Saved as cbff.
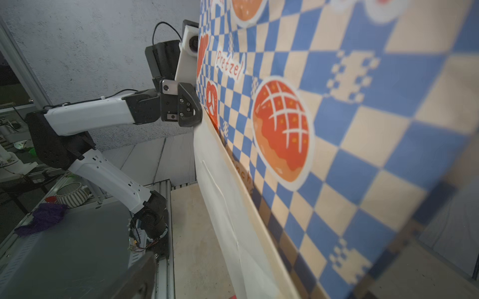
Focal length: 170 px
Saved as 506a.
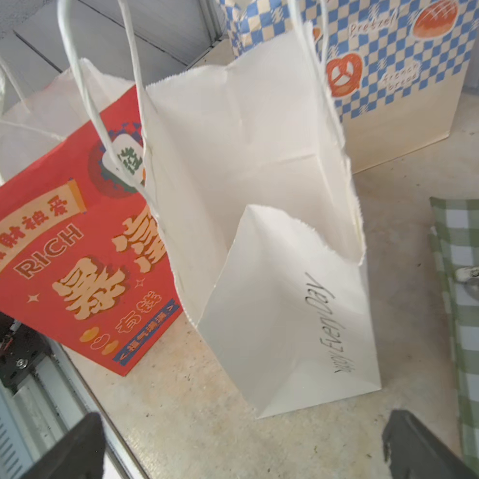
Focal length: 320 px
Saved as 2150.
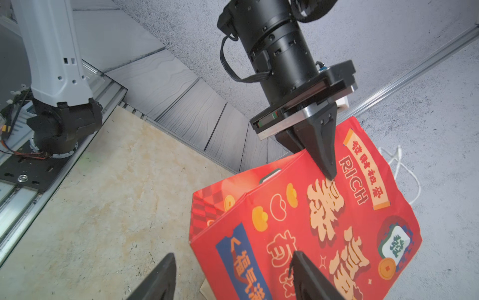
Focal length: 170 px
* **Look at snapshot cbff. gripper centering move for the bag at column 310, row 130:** right 3 cm / up 7 cm
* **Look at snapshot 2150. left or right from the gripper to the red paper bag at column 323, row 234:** right
